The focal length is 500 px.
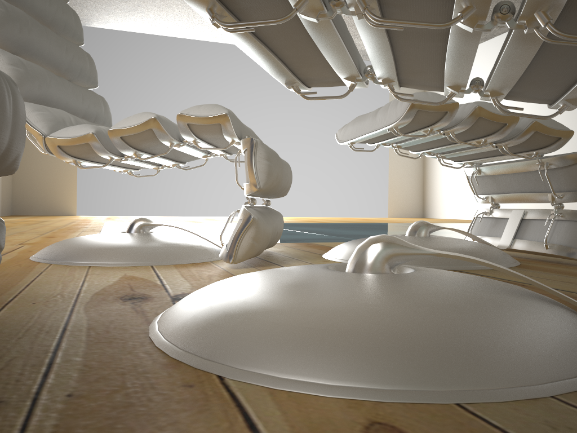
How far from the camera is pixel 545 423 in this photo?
1.11 feet

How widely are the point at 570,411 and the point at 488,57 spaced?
23.6 ft

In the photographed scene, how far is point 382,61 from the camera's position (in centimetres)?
68

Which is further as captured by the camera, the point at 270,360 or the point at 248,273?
the point at 248,273

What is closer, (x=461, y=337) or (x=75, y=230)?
(x=461, y=337)

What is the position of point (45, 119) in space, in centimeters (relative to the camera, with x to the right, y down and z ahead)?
(-58, -20, 120)

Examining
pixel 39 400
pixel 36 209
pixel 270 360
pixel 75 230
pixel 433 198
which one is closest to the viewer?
pixel 39 400

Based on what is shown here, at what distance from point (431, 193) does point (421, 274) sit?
7645 mm

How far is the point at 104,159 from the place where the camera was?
1.32 m

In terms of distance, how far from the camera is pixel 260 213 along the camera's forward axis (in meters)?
1.28

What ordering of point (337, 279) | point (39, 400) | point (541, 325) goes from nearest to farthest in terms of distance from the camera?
point (39, 400)
point (541, 325)
point (337, 279)

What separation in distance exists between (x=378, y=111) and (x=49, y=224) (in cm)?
291

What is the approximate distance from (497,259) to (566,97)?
661 millimetres

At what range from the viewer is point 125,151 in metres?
1.23

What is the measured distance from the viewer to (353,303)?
19.0 inches

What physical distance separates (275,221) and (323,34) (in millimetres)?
885

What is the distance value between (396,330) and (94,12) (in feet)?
21.4

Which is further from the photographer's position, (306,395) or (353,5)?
(353,5)

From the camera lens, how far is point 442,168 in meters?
7.69

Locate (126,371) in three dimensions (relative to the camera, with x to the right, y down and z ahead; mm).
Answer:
(-139, 146, 430)

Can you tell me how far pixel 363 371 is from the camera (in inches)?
15.5

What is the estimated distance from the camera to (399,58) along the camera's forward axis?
666 mm

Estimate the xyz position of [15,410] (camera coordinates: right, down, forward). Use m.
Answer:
(-0.19, 0.14, 0.35)
